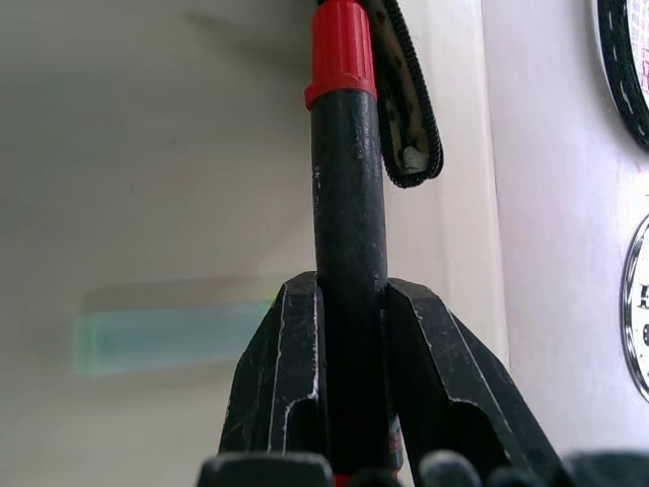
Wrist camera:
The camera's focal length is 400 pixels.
**Which is closer: the point at [330, 15], the point at [410, 445]?**
point at [410, 445]

**Which is closer: the point at [315, 307], the point at [398, 20]?**
point at [315, 307]

**Which is closer: the point at [361, 19], the point at [275, 344]?**
point at [275, 344]

**What is the distance between the camera and the point at [392, 327]? (Unit: m)**
0.083

**How far are the point at [361, 19] and the point at [398, 20] from each other? (Unit: m)**
0.019

**Find the distance between the point at [330, 15] and the point at [392, 327]. (Unit: m)**
0.077

